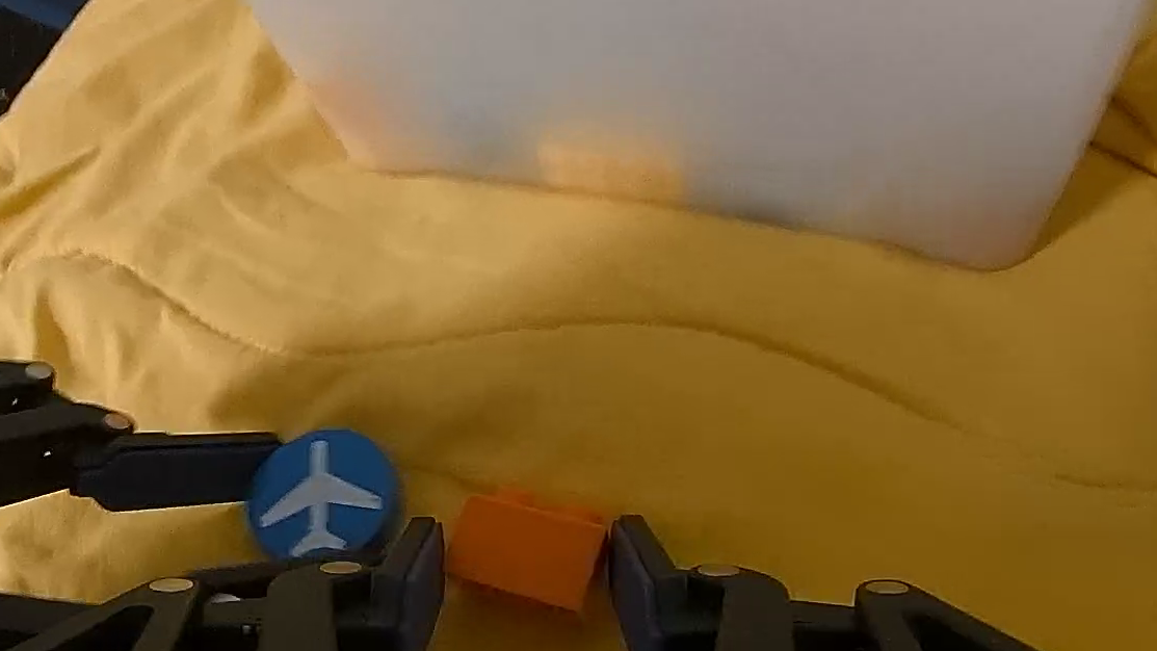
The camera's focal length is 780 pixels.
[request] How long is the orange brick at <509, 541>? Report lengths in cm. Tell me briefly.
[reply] 3.1 cm or so.
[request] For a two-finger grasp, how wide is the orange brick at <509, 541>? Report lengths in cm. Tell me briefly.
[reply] Around 2.1 cm across.
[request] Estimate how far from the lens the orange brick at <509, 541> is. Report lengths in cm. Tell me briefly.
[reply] Around 16.0 cm.
